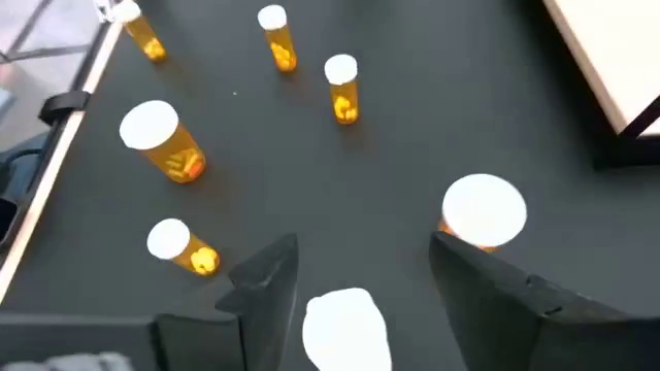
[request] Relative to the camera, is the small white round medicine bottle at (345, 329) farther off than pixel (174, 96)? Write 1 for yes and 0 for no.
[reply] 0
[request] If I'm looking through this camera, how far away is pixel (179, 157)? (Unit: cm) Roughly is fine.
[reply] 29 centimetres
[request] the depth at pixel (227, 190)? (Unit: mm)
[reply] 305 millimetres
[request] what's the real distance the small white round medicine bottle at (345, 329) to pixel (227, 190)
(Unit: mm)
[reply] 188 millimetres
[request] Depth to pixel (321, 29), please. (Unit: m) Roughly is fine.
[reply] 0.39 metres
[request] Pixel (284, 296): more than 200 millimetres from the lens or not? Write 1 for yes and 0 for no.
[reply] 0
